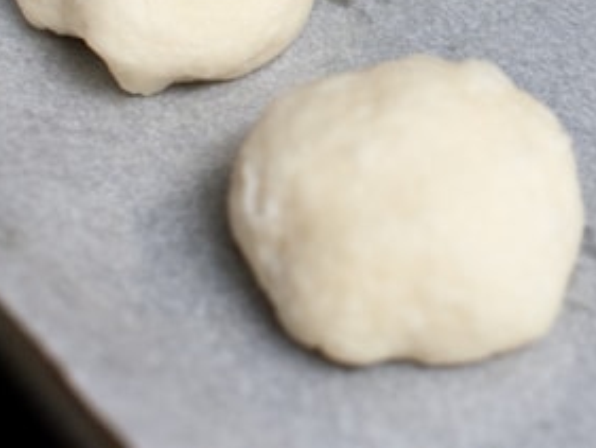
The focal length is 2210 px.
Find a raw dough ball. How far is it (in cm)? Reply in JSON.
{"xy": [408, 213], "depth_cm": 39.0}
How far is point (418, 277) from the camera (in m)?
0.389
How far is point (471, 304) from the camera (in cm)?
38.9
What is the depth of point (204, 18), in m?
0.428
